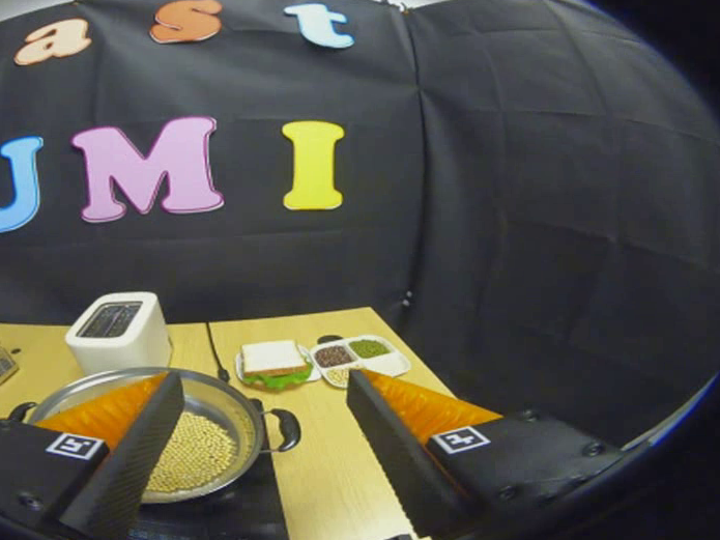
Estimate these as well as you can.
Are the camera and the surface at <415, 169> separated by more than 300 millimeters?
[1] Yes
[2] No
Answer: [1] Yes
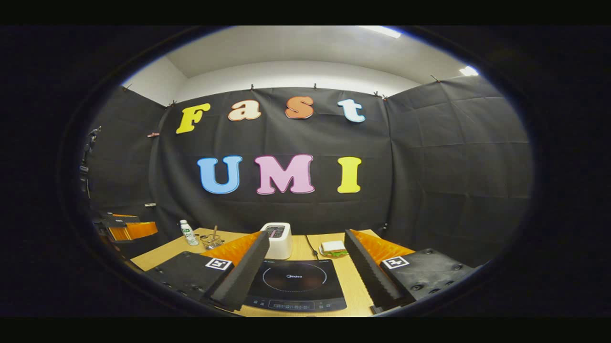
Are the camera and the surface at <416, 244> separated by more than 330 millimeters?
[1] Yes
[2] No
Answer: [1] Yes
